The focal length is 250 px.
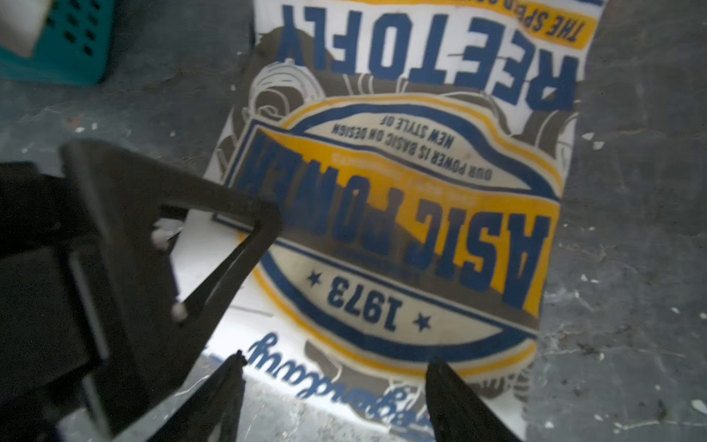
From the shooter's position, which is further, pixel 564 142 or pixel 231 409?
pixel 564 142

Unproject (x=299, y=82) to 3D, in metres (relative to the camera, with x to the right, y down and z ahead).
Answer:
(-0.031, -0.074, 0.145)

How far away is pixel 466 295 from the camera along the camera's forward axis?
0.373ft

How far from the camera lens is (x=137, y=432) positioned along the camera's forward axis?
0.575 ft

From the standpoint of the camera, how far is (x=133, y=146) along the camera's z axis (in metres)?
0.187

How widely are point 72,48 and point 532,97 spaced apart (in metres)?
0.285

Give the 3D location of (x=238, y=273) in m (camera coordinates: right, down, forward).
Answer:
(-0.046, 0.019, 0.098)

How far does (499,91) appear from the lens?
131mm

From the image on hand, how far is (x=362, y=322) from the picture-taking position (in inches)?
4.59

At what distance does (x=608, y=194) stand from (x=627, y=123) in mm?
40

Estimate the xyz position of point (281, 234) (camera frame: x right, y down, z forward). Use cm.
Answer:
(-3.6, 0.6, 12.5)

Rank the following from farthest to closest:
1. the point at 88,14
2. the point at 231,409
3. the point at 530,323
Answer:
1. the point at 88,14
2. the point at 530,323
3. the point at 231,409

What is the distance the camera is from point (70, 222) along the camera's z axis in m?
0.060

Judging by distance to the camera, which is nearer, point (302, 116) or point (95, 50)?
point (302, 116)

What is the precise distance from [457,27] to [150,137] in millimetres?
217

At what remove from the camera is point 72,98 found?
19.3cm

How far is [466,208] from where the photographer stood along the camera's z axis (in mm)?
123

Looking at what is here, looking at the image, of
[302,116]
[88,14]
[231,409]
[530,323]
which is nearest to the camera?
[231,409]

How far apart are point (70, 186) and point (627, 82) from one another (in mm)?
261

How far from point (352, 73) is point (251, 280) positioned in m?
0.117

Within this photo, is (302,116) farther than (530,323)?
Yes

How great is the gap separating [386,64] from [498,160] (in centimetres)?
7.4

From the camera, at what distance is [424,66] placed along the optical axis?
0.135 m
